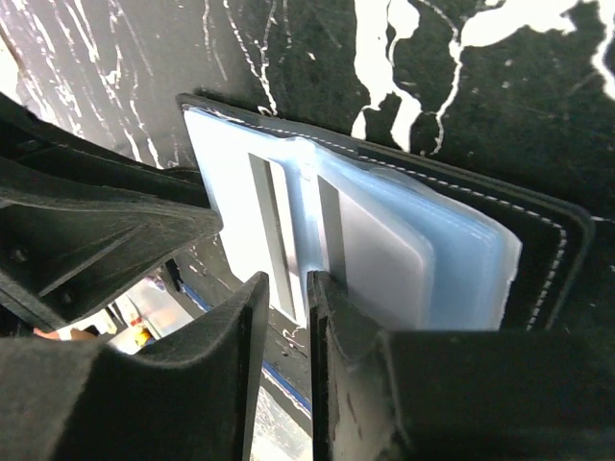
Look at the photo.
How far ahead of your fingertips is the striped card near 226,192, counting only the way the gripper faces? Round it.
4 cm forward.

Is the striped card near 226,192 positioned to the left or right of the gripper in this frame?
I'd say left.

The card holder near 461,259, left or right of the fingertips, and how much? Round it.
Probably 4 cm right.

